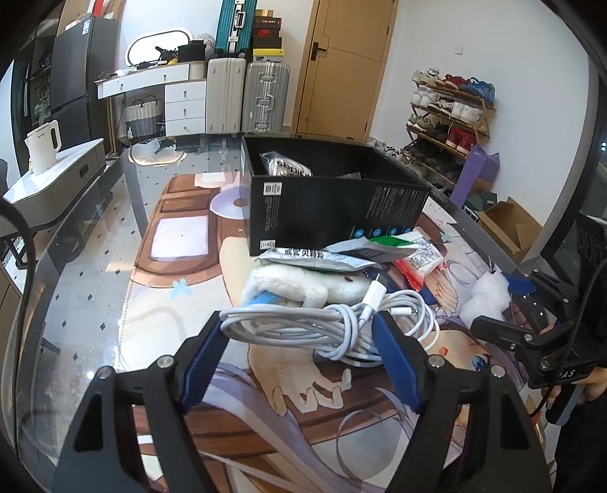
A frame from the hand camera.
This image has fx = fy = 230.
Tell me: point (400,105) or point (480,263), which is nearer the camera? point (480,263)
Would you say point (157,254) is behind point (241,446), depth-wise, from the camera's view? yes
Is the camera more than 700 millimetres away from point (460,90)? yes
